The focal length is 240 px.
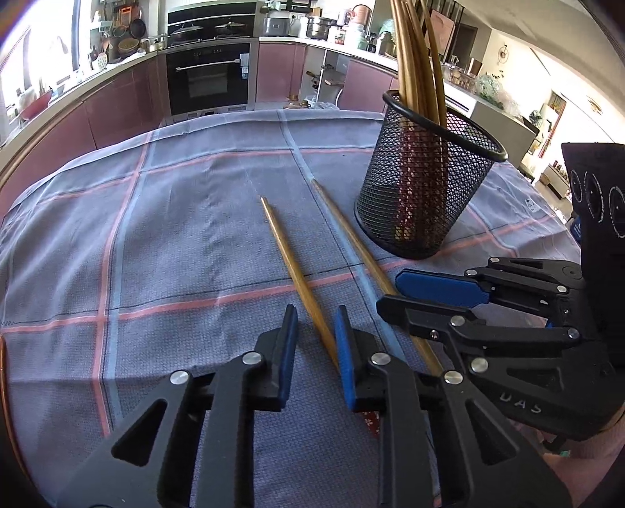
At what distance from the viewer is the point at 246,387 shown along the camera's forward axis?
6.3 centimetres

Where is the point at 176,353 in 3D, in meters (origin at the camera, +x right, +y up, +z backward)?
(-0.073, -0.053, -0.104)

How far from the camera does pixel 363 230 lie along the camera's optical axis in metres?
0.18

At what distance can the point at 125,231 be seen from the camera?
0.14m

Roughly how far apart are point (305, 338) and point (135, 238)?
0.457 feet

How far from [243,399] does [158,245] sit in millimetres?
131

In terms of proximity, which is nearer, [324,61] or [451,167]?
[451,167]

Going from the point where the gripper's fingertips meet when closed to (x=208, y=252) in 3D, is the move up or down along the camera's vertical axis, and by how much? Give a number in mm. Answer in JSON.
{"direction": "up", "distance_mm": 35}

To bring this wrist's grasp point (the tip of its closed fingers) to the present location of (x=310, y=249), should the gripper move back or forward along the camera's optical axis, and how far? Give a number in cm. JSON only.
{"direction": "forward", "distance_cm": 3.0}

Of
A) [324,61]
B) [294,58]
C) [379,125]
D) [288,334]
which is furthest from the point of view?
[294,58]

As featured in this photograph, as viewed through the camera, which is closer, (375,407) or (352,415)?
(375,407)

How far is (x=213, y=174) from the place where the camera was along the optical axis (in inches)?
7.62

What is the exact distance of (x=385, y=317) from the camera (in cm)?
12.9

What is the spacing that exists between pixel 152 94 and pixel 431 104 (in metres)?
2.25

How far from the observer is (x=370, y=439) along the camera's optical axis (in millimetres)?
92

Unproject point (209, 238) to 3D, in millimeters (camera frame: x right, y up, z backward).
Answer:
(-71, 10, -153)

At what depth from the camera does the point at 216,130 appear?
234 millimetres

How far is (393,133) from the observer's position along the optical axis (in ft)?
0.41

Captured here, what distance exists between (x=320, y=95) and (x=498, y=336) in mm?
1853

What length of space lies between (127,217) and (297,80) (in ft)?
7.38

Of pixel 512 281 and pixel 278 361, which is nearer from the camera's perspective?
pixel 278 361

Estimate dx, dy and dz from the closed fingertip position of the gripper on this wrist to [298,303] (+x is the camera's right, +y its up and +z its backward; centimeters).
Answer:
(-0.9, 0.6, -0.5)

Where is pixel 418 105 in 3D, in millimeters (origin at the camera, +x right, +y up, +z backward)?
(72, 102, -133)

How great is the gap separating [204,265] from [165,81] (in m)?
2.30

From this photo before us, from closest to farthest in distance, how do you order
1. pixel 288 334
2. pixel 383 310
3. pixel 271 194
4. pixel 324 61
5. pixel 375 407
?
pixel 375 407 → pixel 288 334 → pixel 383 310 → pixel 271 194 → pixel 324 61

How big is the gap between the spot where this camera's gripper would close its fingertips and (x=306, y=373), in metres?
0.03

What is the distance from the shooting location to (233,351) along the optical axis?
11.2 cm
